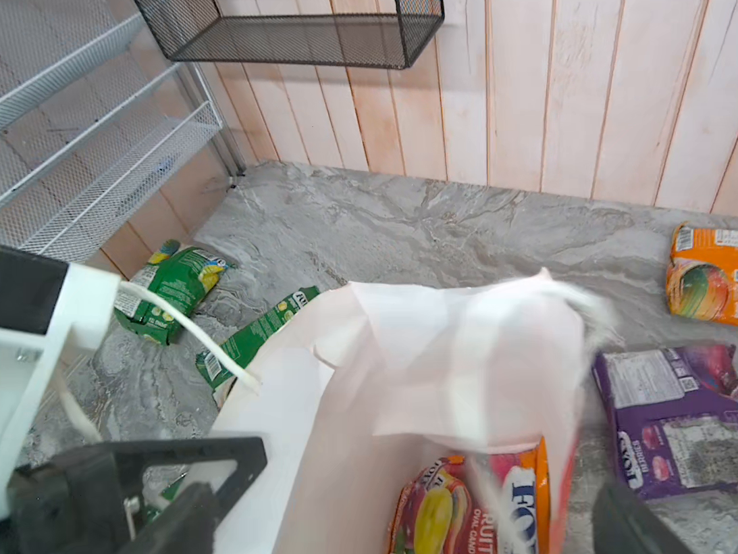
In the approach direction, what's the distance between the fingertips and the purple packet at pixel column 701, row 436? around 0.214 m
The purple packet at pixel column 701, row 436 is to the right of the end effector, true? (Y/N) Y
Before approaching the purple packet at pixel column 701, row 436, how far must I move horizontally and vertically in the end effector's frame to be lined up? 0.261 m right and 0.223 m down
